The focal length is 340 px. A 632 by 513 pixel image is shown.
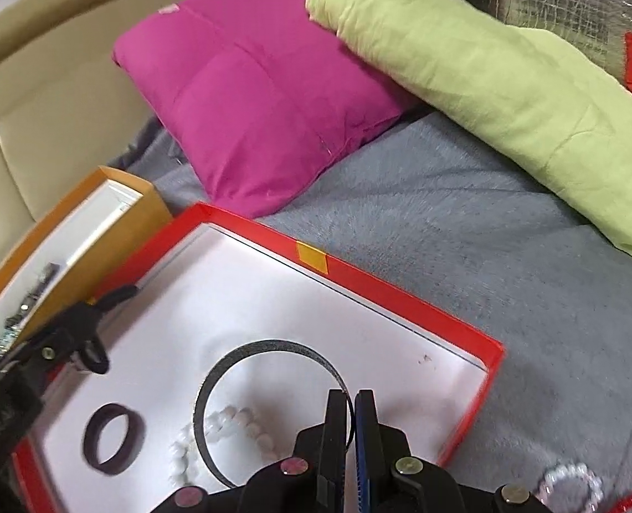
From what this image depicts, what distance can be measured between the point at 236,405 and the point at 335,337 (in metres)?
0.070

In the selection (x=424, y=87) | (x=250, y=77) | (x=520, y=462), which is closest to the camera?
(x=520, y=462)

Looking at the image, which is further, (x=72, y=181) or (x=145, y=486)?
(x=72, y=181)

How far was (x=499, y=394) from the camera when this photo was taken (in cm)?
16.0

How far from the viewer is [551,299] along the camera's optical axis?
0.645 ft

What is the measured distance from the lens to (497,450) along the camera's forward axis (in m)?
0.139

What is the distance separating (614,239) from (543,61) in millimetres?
184

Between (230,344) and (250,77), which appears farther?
(250,77)

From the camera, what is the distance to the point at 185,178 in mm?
388

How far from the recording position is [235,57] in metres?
0.310

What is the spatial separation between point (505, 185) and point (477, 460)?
0.827ft

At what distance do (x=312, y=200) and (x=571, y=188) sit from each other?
23.3 centimetres

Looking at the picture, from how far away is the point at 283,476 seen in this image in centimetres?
6.8

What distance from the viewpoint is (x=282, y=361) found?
0.189m

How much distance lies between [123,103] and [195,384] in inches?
17.45

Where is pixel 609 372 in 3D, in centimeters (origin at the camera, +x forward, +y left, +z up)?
(15.0, -19.0, -6.7)

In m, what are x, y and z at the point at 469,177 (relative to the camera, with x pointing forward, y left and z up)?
(0.298, -0.144, 0.080)

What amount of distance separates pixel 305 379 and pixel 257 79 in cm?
28.3

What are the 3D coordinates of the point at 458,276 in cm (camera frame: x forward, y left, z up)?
(22.2, -9.8, -1.2)

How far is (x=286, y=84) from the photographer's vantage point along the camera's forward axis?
1.021 ft

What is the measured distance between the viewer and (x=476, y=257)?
0.761 feet

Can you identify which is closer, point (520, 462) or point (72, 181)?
point (520, 462)

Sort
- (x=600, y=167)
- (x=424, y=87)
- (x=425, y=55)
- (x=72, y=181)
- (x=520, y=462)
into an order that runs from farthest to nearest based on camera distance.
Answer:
(x=72, y=181) > (x=424, y=87) > (x=425, y=55) > (x=600, y=167) > (x=520, y=462)
